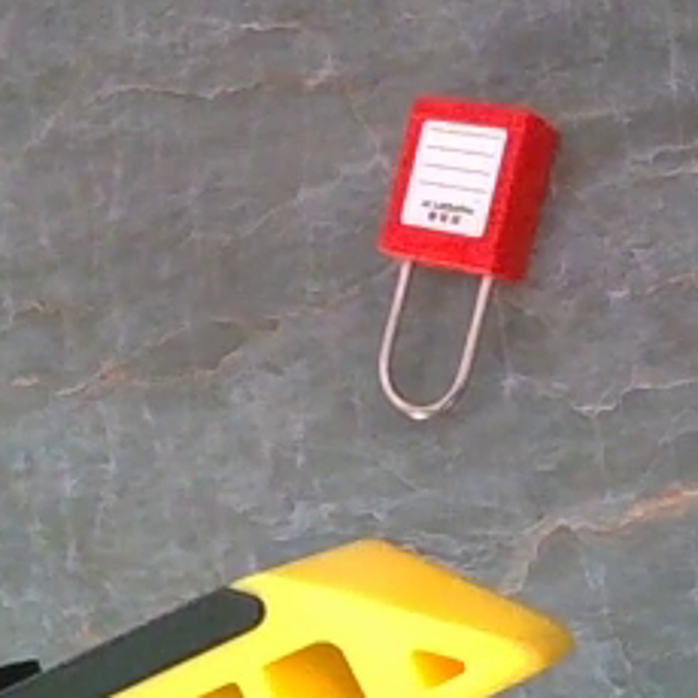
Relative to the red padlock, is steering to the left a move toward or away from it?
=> Away from.
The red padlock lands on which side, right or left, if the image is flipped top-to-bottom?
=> Right.
